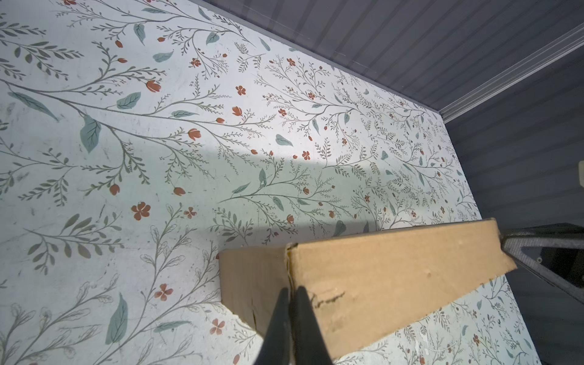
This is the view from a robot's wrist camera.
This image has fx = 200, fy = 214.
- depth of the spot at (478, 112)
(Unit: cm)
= 69.4
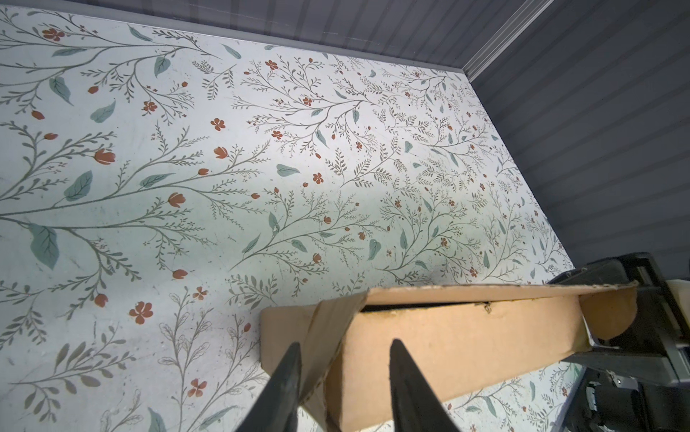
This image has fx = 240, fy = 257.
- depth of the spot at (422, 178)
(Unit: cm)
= 46.0
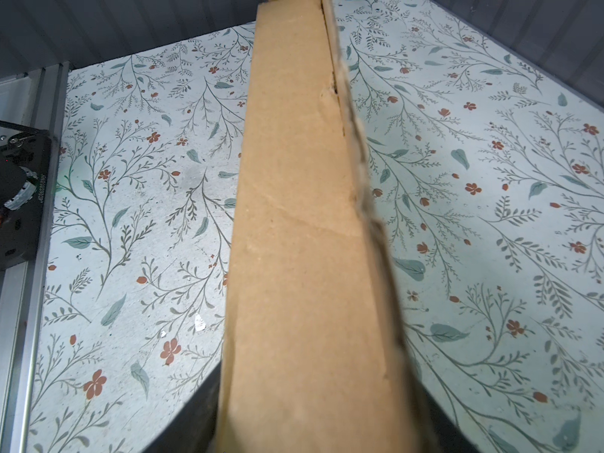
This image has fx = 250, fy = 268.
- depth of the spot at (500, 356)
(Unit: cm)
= 20.7
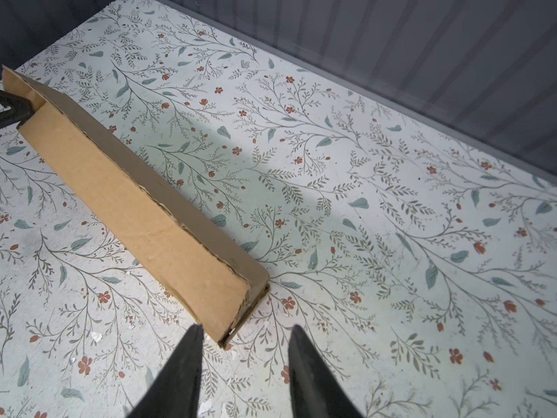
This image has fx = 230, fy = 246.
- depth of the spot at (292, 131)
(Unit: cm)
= 43.2
